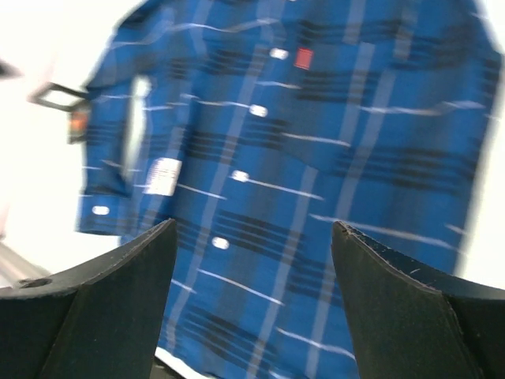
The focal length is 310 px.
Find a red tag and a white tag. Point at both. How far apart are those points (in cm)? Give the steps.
Red tag: pixel (303, 58), depth ≈ 36.7 cm
White tag: pixel (162, 175), depth ≈ 39.0 cm
Offset in the image plane ≈ 22.4 cm
Depth offset = 39.0 - 36.7 = 2.3 cm
Total distance = sqrt(offset in the image plane^2 + depth offset^2) = sqrt(22.4^2 + 2.3^2) = 22.5 cm
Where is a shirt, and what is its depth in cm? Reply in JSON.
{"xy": [316, 158], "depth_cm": 34.1}
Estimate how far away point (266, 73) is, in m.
0.39
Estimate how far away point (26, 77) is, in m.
0.62
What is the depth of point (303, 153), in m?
0.35
